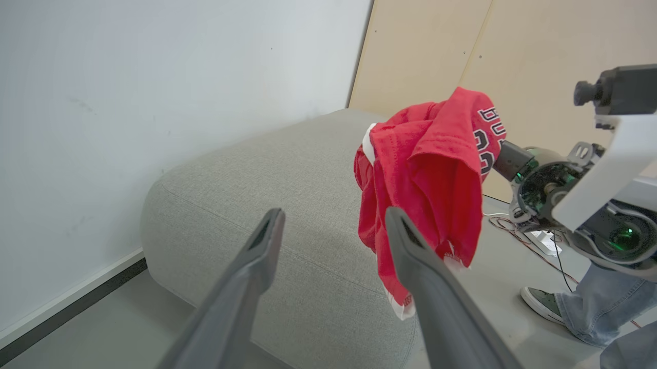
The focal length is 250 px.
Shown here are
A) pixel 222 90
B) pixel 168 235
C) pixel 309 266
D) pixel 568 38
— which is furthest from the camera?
pixel 568 38

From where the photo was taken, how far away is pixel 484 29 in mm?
1202

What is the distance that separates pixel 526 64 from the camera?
3.939 ft

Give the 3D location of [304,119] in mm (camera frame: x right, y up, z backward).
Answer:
(-111, 356, -1168)

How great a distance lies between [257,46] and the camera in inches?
28.16

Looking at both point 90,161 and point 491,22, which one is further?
point 491,22

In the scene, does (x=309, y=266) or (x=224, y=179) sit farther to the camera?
(x=224, y=179)

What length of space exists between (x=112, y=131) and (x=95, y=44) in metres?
0.152

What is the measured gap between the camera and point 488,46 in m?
1.227

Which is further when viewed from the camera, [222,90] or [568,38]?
[568,38]

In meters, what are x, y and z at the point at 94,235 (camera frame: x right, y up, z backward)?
(-0.487, -0.085, -0.500)

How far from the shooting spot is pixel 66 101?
1.254 ft

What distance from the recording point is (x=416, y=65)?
1348mm

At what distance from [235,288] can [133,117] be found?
58.8 cm

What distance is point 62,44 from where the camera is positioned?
0.350 metres

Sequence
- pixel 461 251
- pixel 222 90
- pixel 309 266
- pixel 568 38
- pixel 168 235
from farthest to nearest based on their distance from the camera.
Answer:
pixel 568 38 > pixel 222 90 > pixel 168 235 > pixel 309 266 > pixel 461 251

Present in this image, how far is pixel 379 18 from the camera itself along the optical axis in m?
1.283

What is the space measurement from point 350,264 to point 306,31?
0.901 meters

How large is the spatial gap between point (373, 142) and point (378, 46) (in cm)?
139.3

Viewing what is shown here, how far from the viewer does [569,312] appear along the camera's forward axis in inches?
28.56

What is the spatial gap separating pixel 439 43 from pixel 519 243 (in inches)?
42.61

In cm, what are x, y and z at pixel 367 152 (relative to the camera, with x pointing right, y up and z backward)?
(3.1, 3.4, -20.1)

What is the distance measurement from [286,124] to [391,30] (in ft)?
2.633
